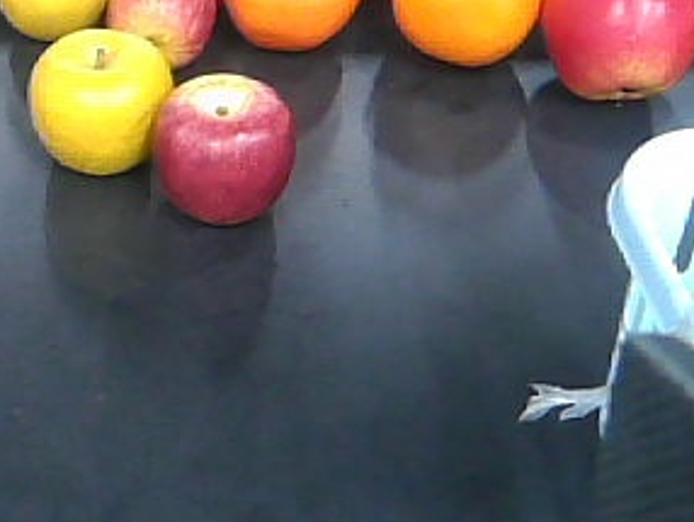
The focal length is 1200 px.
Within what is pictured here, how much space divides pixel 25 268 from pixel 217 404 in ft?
0.425

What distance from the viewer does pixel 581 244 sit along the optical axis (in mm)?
664

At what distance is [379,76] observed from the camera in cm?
76.0

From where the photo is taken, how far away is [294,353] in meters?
0.584

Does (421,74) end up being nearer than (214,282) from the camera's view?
No

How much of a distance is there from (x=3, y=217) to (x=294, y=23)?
0.724 feet

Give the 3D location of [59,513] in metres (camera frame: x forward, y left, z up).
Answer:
(0.507, 0.120, -0.105)

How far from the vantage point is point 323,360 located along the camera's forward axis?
583 mm

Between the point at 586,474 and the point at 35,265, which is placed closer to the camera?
the point at 586,474

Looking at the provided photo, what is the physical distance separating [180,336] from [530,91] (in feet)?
0.989

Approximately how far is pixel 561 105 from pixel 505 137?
0.053 m

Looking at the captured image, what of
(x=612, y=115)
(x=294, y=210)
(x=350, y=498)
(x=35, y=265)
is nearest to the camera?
(x=350, y=498)

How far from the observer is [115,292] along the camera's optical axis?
59.9 cm

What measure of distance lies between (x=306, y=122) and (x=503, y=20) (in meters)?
0.135

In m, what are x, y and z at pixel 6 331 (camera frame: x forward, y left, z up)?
(0.572, 0.164, -0.035)

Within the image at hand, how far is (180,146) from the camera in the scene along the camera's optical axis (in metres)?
0.605

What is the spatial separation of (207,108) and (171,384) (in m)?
0.145

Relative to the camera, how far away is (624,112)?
75.5cm

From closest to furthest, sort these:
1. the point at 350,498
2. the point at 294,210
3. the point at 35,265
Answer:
the point at 350,498 → the point at 35,265 → the point at 294,210

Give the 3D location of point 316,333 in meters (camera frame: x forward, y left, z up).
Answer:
(0.595, 0.015, -0.036)

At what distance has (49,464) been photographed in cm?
52.2

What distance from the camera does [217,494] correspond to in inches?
20.57

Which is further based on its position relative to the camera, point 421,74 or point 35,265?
point 421,74
